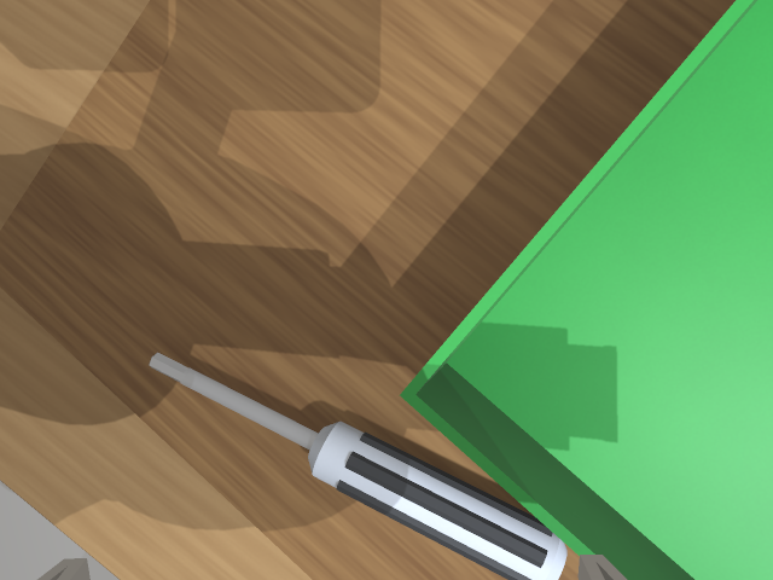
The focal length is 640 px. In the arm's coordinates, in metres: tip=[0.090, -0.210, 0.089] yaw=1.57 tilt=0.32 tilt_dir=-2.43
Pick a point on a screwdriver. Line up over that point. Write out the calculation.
Screwdriver: pixel (405, 488)
Going straight down, the gripper lands at: (408, 458)
Gap right in the picture: about 0.001 m
Gap up in the picture: about -0.005 m
Picture right, in the arm's axes = (cos(yaw), sin(yaw)) = (cos(1.57), sin(1.57)) = (0.001, 1.000)
Picture up, in the arm's axes = (-sin(yaw), cos(yaw)) = (-1.000, 0.001)
Move = gap right * picture right + gap up * picture up = 0.001 * (0.001, 1.000) + (-0.005) * (-1.000, 0.001) = (0.005, 0.001) m
Target = tip + move = (0.090, -0.210) + (0.005, 0.001) = (0.095, -0.209) m
Length of the move = sqrt(0.005^2 + 0.001^2) = 0.005 m
Lined up already (within 0.02 m)? 0.005 < 0.02, so yes
